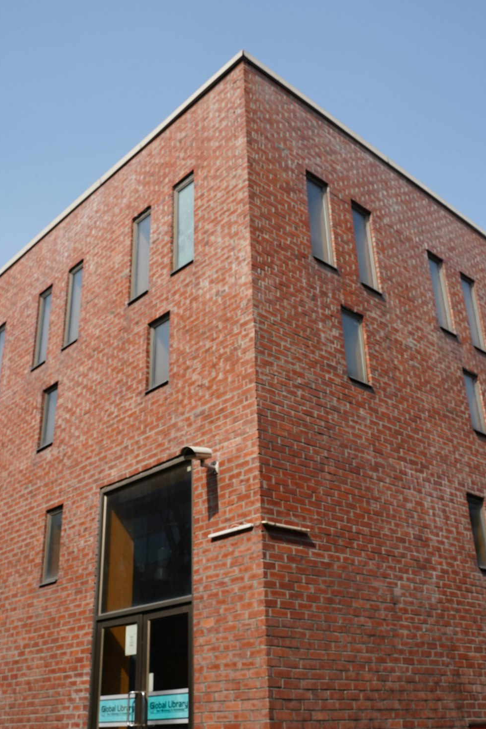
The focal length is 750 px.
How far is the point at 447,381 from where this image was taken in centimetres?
1359

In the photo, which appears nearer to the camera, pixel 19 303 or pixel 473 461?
pixel 473 461

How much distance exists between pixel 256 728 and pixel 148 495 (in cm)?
396

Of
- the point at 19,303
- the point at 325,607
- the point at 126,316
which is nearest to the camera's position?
the point at 325,607

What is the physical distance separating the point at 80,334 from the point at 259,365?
211 inches

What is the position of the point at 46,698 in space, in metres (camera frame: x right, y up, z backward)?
(-3.03, -5.14, -11.50)

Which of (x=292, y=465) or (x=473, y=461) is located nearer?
(x=292, y=465)

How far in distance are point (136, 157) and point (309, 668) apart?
32.8 ft

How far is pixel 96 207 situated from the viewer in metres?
15.3

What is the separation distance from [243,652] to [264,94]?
29.0 ft

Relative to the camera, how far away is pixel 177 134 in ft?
44.6

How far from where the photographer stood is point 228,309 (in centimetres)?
1071

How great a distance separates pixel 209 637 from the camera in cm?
906

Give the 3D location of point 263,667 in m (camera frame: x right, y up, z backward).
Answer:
(0.23, -3.34, -8.22)

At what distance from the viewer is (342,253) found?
12.6 metres

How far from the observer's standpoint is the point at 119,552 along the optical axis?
11.4 metres

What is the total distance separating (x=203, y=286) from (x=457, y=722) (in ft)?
23.5

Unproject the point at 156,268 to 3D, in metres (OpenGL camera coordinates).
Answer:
(-1.47, 1.64, -12.72)

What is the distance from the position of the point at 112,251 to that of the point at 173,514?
577 cm

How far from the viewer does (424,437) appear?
483 inches

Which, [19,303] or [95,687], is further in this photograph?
[19,303]

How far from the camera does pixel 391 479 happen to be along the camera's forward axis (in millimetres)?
11179

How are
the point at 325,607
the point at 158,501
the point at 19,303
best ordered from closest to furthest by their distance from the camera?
the point at 325,607
the point at 158,501
the point at 19,303
